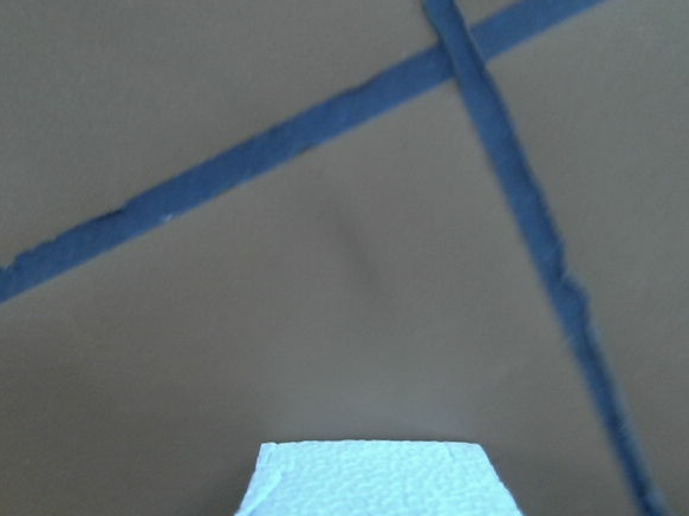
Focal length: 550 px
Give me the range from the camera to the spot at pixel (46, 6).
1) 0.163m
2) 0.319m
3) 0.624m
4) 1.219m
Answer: 1
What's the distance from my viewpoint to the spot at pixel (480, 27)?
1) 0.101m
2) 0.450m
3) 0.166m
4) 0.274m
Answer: 3
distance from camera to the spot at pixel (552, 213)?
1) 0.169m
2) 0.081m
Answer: 1
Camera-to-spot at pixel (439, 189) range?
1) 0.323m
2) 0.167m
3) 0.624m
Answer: 2
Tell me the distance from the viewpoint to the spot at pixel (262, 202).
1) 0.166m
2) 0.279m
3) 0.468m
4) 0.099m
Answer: 1
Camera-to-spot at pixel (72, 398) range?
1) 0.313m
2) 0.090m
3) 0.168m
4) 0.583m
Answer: 3
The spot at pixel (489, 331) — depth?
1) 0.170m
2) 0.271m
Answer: 1
